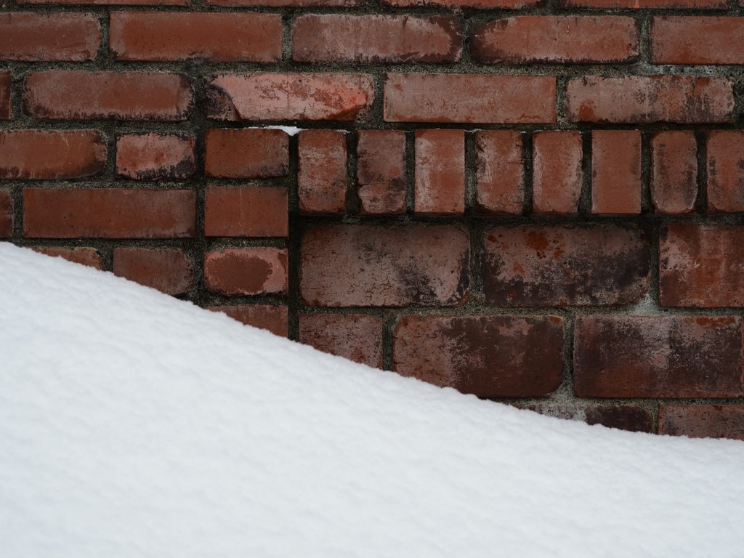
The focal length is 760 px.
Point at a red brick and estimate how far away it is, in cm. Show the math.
Location: (195, 36)
Edges: (110, 35), (280, 38)
Size in pixels = sqrt((280 - 110)^2 + (38 - 35)^2) = 170 px
Real size: about 21.0 cm
Depth = focal length * real size / size in pixels = 760 * 21.0 / 170 = 93.9 cm
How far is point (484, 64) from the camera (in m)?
0.938
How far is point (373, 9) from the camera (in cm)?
93.8
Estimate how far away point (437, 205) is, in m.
0.915
